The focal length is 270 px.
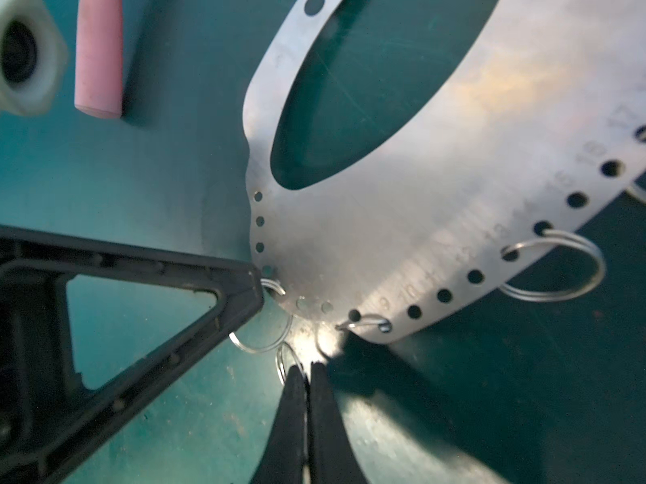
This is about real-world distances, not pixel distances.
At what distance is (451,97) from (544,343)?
0.074m

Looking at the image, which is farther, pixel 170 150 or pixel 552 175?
pixel 170 150

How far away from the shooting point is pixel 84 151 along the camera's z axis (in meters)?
0.198

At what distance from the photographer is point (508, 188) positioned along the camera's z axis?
0.082 m

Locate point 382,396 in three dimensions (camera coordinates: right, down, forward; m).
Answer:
(0.022, 0.053, 0.107)

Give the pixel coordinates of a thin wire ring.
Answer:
(280,359)

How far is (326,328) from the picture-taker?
0.116 meters

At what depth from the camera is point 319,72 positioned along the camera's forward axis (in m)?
0.110

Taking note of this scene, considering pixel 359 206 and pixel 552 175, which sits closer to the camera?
pixel 552 175

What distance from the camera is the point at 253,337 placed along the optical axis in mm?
133

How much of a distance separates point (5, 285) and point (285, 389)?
0.072 m

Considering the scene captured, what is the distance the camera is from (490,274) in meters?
0.087

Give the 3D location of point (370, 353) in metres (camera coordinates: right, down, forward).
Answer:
(0.017, 0.039, 0.108)

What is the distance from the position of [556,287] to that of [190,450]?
0.188 m

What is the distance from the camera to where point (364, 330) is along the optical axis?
0.105 m

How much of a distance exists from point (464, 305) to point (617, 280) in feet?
0.119

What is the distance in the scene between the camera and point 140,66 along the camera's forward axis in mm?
163

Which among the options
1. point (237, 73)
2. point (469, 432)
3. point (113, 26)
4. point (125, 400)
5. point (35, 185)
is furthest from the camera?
point (35, 185)
